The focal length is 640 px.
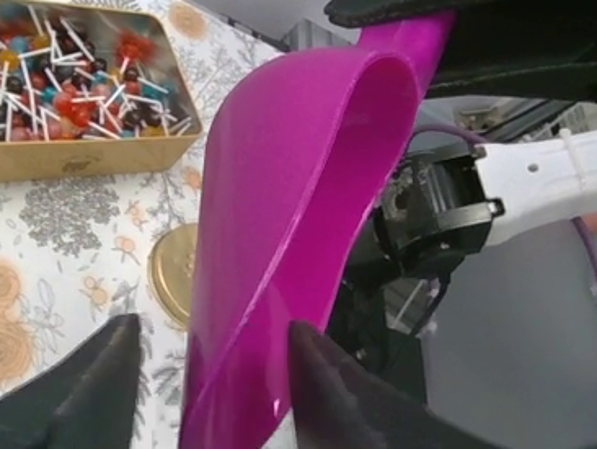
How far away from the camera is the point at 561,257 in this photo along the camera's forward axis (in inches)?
33.01

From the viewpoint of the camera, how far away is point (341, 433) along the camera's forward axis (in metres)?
0.082

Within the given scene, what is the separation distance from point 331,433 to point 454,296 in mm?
603

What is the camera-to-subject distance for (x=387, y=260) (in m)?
0.528

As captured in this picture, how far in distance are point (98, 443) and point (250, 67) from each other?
1.908ft

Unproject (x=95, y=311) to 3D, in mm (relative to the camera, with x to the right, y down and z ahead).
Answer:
(-135, 57, 411)

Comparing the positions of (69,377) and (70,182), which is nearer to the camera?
(69,377)

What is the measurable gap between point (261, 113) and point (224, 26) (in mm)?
511

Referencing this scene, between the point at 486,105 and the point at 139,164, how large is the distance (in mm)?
517

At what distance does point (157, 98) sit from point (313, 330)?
0.410 metres

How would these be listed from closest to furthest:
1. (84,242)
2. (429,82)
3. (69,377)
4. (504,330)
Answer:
1. (69,377)
2. (429,82)
3. (84,242)
4. (504,330)

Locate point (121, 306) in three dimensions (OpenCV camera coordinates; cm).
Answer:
(-12.1, 5.6, 42.5)

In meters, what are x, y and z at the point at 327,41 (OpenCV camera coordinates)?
(0.030, -0.202, 0.729)

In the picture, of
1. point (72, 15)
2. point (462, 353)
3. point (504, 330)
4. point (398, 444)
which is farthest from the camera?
point (504, 330)

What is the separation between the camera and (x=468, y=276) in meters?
0.694

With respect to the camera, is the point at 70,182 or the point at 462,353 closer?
the point at 70,182

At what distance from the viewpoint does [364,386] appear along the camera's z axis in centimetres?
9.8

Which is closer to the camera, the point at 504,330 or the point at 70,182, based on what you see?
the point at 70,182

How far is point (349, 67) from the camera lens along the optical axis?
155mm

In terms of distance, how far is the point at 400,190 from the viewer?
49.0cm

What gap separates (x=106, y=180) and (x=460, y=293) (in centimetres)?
38.4

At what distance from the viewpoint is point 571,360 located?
0.747 meters

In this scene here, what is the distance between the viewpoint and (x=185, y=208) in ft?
1.635
